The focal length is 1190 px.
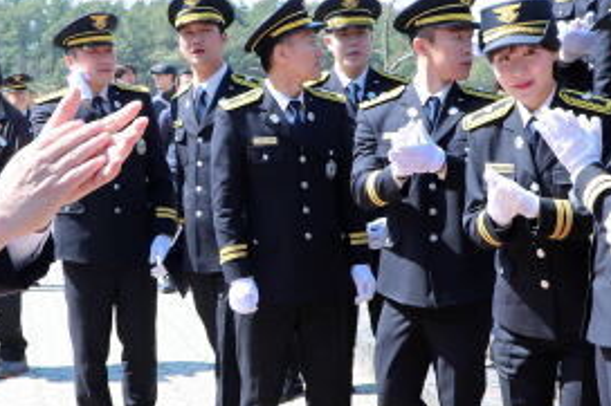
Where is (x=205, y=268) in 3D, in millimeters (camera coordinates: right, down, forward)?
(-616, 402, 7336)

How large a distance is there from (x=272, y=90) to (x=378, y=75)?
216 centimetres

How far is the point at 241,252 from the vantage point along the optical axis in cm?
630

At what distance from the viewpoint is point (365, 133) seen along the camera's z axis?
6232 mm

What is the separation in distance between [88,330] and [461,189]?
281 cm

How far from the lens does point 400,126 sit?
19.9ft

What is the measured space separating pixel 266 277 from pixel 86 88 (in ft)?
6.93

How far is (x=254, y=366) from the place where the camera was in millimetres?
6407

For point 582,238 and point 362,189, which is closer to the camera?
point 582,238

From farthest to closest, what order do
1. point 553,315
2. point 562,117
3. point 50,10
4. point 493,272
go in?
1. point 50,10
2. point 493,272
3. point 553,315
4. point 562,117

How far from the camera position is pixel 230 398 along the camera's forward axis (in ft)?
22.8

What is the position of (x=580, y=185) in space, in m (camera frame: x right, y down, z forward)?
(0.91, -0.06, 3.95)

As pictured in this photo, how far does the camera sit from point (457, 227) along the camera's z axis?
5.63 m

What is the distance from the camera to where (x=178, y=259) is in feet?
26.1

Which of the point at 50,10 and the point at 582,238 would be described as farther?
the point at 50,10

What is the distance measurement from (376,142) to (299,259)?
0.74 m

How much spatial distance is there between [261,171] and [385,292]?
1051mm

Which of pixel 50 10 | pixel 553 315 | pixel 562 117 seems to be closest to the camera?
pixel 562 117

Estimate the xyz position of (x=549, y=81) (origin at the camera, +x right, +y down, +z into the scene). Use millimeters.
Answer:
(1025, -510, 4990)

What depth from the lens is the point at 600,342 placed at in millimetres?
4115

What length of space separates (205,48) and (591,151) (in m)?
3.76

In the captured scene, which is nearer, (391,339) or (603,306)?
(603,306)

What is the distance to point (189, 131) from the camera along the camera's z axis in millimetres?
7486
